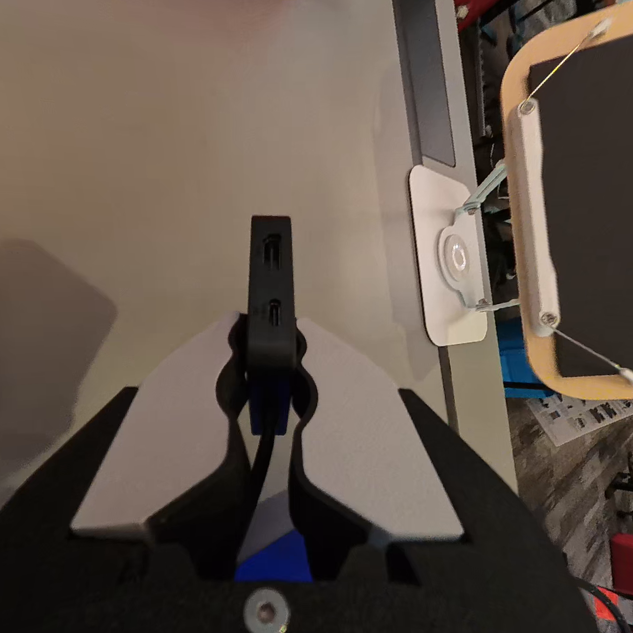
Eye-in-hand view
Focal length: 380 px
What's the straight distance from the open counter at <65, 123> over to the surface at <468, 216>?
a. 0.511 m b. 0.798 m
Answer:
a
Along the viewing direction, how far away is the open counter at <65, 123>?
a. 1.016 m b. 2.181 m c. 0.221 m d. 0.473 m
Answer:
c
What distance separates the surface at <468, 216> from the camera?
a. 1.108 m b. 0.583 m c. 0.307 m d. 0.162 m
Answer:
b
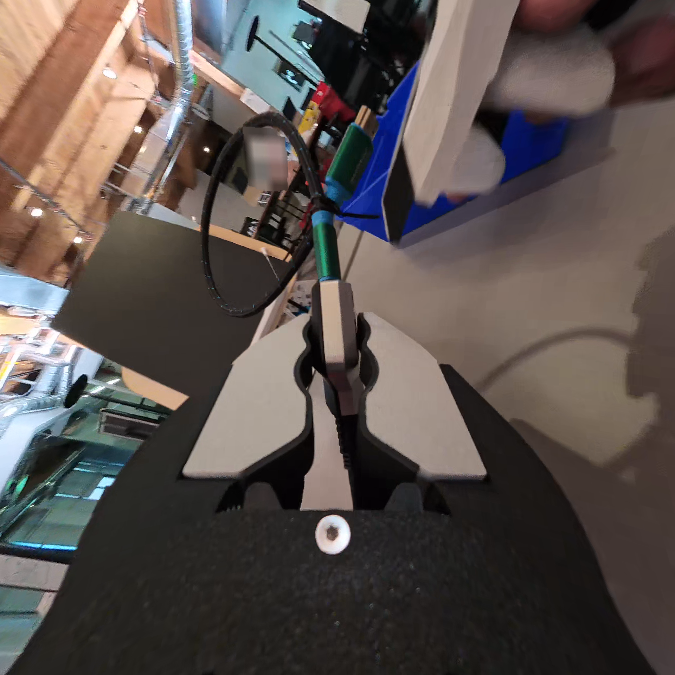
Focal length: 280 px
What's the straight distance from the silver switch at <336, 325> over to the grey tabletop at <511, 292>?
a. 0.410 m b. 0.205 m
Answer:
b
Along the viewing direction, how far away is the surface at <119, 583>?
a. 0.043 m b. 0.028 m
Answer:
a
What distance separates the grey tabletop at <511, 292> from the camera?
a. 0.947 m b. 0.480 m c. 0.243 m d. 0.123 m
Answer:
c
